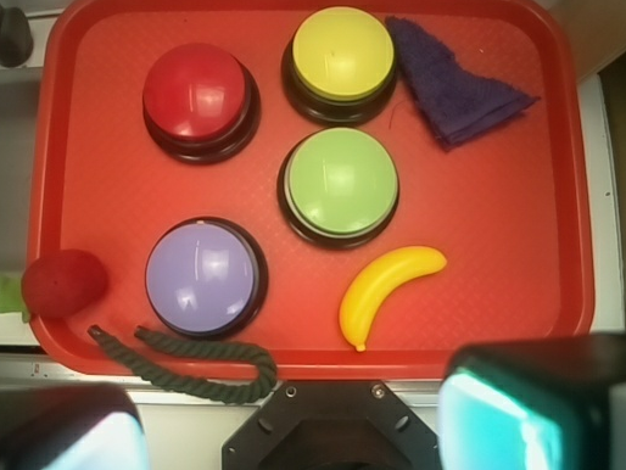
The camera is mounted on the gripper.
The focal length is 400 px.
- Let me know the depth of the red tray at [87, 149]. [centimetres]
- Approx. 29.9 cm.
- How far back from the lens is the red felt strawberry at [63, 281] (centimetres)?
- Approx. 25.3 cm.
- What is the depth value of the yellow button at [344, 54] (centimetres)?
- Approx. 28.2 cm.
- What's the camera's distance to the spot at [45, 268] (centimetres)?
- Approx. 25.1 cm.
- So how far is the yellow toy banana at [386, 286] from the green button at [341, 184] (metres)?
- Approx. 0.075 m.
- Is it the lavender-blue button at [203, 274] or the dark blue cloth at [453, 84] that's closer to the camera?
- The lavender-blue button.
